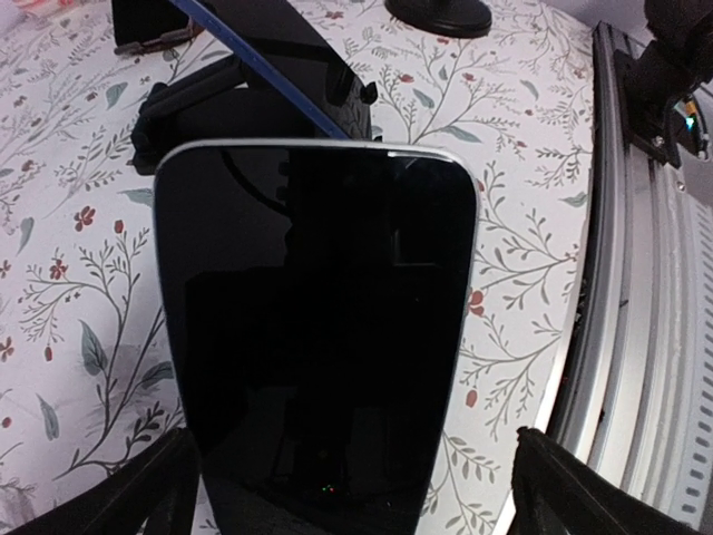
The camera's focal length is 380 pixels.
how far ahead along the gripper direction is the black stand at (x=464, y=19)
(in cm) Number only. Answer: 31.5
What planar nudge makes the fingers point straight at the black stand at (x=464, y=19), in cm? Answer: right: 10.6, then up: 16.8
